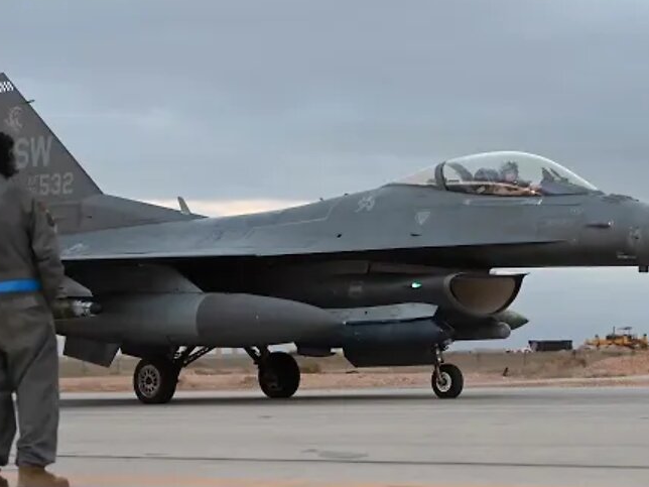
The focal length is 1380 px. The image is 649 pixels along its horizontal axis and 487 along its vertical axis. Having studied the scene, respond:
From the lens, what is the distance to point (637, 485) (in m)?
6.38

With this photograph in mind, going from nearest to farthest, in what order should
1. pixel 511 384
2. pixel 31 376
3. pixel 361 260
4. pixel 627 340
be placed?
pixel 31 376
pixel 361 260
pixel 511 384
pixel 627 340

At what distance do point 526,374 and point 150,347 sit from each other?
17135 mm

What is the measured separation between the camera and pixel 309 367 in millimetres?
45023

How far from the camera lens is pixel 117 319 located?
57.7ft

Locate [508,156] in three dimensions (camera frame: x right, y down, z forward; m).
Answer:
(2.23, -1.06, 16.70)

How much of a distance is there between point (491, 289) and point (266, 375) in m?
3.46

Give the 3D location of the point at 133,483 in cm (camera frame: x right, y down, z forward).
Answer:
(-96, 121, 699)

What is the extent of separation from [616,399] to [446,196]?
346 cm

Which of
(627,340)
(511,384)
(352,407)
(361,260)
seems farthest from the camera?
(627,340)

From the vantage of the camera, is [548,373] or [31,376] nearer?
[31,376]

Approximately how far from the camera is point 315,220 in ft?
58.8

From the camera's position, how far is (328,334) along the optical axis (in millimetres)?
16638

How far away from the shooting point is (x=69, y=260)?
59.6 ft

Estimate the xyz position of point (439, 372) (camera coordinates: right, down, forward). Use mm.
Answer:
(1404, 1572, 16738)

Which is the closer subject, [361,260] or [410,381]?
[361,260]

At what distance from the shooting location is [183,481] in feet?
22.9

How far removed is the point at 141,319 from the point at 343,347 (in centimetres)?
259

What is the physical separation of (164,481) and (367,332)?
32.2 feet

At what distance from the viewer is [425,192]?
1717 centimetres

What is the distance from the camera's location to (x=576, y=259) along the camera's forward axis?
52.3 feet

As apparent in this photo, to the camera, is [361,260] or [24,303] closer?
[24,303]

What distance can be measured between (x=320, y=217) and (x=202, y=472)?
10.6 meters
